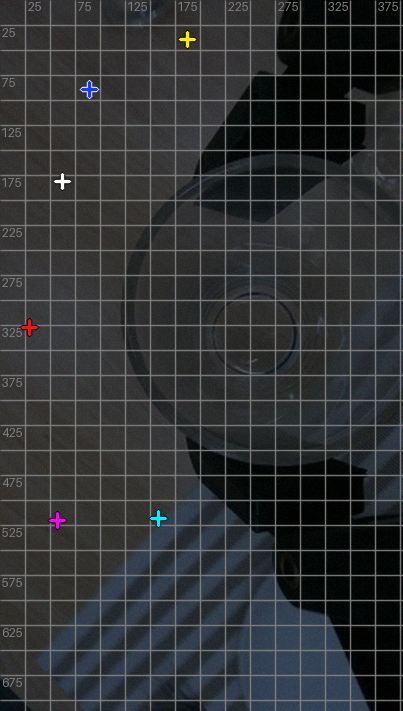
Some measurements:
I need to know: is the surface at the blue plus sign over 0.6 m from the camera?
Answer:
no
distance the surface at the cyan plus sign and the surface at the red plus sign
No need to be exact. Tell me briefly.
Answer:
Around 0.17 m.
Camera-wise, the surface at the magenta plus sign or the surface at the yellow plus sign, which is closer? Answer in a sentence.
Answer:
I'd say the surface at the yellow plus sign.
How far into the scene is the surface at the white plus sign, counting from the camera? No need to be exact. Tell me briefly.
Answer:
Maybe 0.26 m.
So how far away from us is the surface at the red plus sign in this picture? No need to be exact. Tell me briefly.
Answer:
About 0.27 m from the camera.
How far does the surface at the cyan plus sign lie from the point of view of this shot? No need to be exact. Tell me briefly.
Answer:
Maybe 0.27 m.
